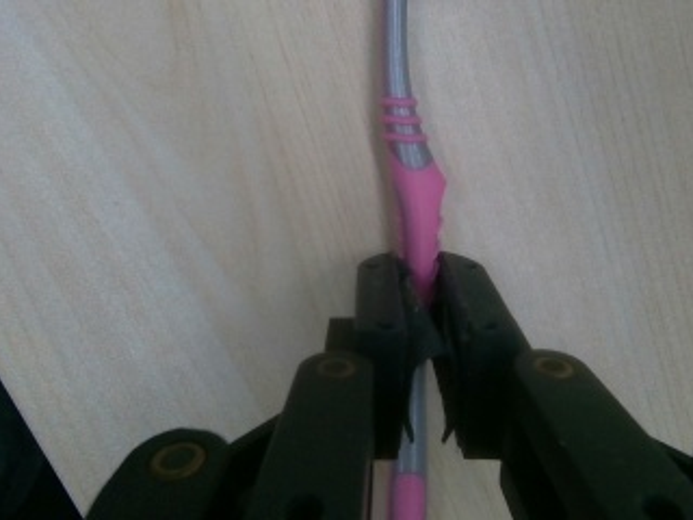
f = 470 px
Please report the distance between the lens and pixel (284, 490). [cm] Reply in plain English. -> 4.8 centimetres.
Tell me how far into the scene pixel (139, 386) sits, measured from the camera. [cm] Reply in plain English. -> The camera is 12.0 centimetres from pixel (139, 386).
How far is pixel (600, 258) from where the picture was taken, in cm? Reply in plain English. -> That's 11.6 centimetres.
